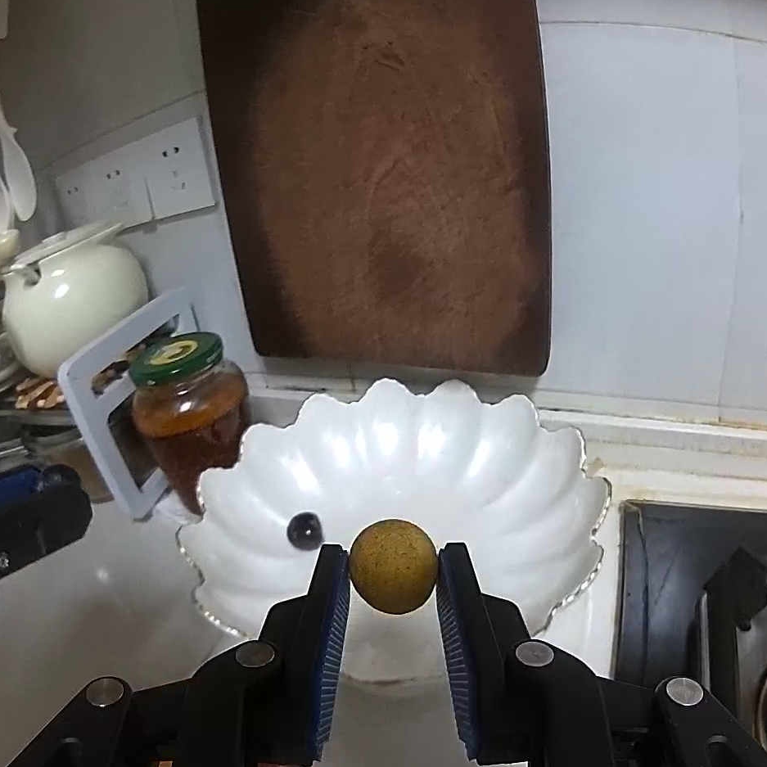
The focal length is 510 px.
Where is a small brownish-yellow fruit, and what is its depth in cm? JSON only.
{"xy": [391, 559], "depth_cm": 11.2}
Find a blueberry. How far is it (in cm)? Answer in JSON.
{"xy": [304, 533], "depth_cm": 36.2}
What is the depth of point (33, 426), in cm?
41.6
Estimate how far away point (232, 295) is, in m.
0.481
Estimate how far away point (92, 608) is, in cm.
34.5
